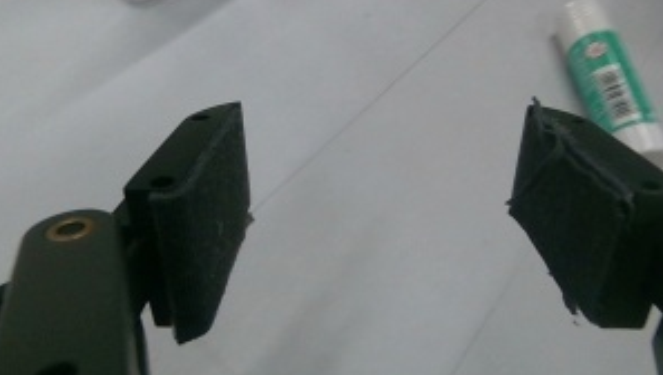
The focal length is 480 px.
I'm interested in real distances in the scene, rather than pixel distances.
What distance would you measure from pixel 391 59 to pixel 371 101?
3.0 cm

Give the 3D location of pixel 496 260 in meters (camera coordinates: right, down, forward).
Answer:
(0.064, 0.028, 0.186)

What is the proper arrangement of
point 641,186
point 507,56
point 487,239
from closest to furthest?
point 641,186 → point 487,239 → point 507,56

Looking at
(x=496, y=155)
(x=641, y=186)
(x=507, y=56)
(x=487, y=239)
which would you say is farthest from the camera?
(x=507, y=56)

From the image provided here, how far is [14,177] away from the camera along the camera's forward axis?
177 mm

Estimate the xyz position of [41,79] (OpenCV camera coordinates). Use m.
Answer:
(-0.119, -0.044, 0.200)

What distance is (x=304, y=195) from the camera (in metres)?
0.189

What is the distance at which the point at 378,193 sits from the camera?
19.4 cm

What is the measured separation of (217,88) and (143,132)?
0.121 feet

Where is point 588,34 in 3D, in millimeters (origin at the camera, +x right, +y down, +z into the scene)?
(126, -75, 232)

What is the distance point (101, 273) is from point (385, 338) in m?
0.118

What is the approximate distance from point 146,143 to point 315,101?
0.238 feet

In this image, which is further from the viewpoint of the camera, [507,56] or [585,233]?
[507,56]

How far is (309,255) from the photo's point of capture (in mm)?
177

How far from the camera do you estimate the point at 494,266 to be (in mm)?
184

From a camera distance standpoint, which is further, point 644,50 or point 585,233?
point 644,50

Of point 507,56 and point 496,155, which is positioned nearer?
point 496,155

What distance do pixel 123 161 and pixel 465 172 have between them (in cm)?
13.8

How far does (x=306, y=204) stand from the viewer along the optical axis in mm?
187

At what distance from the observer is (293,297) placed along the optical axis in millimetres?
168

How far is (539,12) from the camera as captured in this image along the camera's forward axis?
26.9cm

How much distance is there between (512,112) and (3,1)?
239 mm

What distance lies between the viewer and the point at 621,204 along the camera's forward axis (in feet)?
0.244
